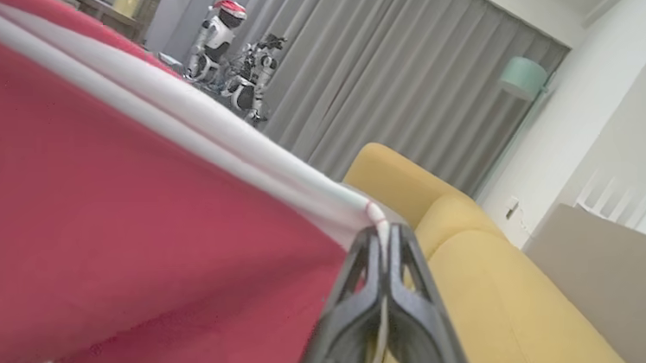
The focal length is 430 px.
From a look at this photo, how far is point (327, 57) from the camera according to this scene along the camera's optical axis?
3.726m

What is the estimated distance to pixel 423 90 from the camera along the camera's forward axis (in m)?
3.543

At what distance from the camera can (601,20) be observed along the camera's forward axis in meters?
2.729

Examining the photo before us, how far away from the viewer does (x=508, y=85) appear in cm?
287.8

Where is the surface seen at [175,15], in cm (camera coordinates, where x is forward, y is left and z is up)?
(373.1, 118.6, 134.8)

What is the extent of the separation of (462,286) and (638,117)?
3.874 ft

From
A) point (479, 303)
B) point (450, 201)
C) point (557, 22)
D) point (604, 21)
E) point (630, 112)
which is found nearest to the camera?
point (479, 303)

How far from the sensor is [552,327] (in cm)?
54.5

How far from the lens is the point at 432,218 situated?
199.8cm

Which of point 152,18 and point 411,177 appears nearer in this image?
point 411,177

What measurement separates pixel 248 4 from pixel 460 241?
3.300 metres

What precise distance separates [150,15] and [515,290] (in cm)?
331.4

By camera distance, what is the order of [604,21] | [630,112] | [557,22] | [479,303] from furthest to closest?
1. [557,22]
2. [604,21]
3. [630,112]
4. [479,303]

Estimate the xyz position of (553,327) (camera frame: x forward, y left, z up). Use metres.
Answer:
(0.546, -0.320, -0.204)

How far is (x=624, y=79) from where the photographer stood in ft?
5.100

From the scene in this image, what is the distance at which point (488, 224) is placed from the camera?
1607 millimetres

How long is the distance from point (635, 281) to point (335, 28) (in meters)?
3.300

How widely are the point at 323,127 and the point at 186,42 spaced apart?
1357 millimetres

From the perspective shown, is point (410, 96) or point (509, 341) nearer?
point (509, 341)

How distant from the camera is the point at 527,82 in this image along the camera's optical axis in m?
2.777

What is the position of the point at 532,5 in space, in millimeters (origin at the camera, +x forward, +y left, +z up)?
(3223, -1636, 1387)

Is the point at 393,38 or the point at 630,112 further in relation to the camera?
the point at 393,38

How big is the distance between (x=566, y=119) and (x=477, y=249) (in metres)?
1.434
